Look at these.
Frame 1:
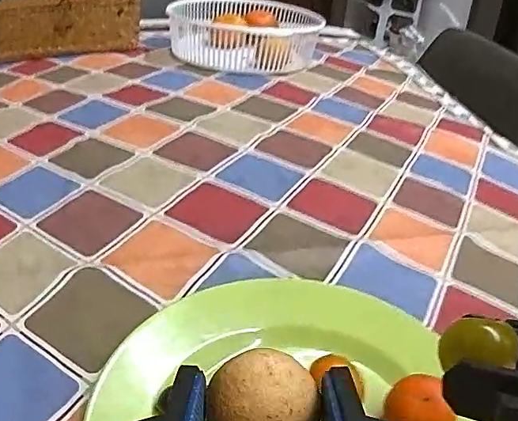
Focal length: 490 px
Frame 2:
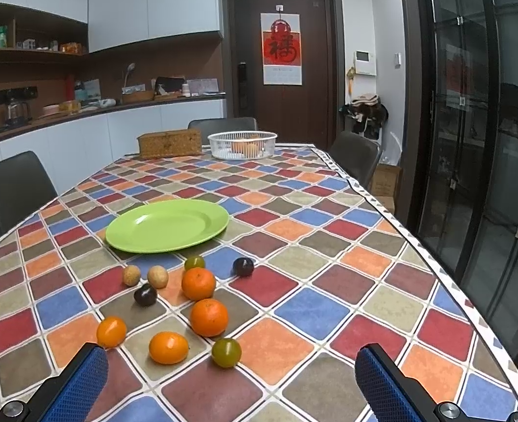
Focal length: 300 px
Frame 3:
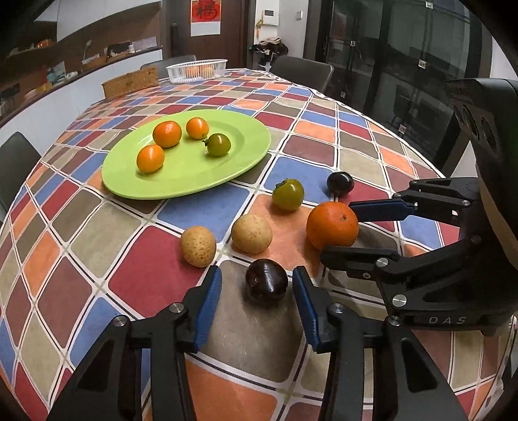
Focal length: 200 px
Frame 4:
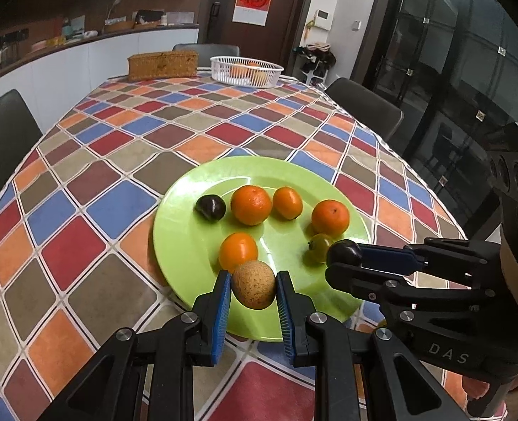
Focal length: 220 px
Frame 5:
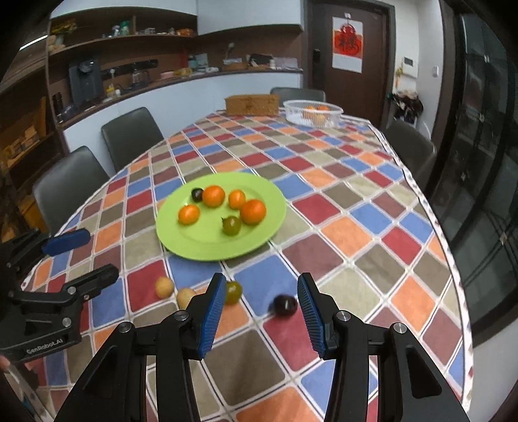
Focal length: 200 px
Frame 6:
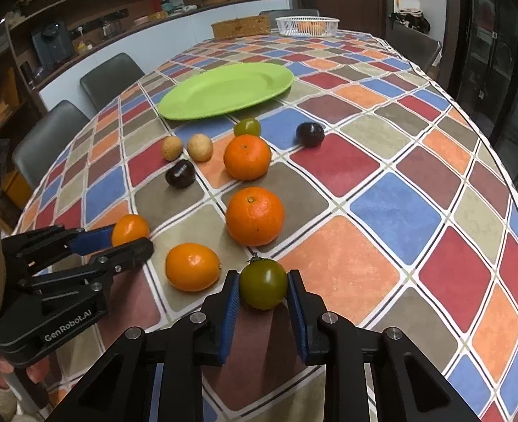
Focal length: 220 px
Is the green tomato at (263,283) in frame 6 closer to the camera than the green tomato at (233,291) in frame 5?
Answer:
Yes.
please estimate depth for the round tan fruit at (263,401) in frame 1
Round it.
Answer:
0.11 metres.
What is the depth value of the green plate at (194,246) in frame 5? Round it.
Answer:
0.27 metres.
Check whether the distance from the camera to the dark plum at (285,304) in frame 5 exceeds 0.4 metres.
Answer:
No.
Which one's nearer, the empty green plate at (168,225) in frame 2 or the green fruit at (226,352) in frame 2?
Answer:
The green fruit.
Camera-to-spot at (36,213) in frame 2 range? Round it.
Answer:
0.65 metres.
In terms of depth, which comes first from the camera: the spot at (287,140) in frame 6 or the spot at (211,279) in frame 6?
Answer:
The spot at (211,279) in frame 6.
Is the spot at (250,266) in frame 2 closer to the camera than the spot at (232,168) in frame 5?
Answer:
Yes.
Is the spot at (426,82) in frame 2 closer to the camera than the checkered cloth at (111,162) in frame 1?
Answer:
No.
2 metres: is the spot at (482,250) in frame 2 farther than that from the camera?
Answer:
No.
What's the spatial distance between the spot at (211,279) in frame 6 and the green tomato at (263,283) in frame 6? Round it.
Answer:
0.04 metres.
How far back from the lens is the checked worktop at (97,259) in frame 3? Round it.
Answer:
0.13 metres.
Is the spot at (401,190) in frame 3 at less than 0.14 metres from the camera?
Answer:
No.
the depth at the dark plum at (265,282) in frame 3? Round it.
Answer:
0.11 metres.
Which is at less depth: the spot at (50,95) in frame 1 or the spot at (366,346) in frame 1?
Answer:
The spot at (366,346) in frame 1.
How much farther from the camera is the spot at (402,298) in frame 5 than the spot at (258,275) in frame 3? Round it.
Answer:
0.09 metres.
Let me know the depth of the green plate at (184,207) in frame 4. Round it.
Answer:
0.20 metres.
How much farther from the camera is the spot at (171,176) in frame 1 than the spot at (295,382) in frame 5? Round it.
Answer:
0.29 metres.
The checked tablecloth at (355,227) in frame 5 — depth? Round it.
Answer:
0.31 metres.
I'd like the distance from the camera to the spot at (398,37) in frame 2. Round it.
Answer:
1.76 metres.
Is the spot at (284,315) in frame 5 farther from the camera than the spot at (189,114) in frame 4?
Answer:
No.
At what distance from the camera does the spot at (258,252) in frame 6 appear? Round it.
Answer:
0.15 metres.
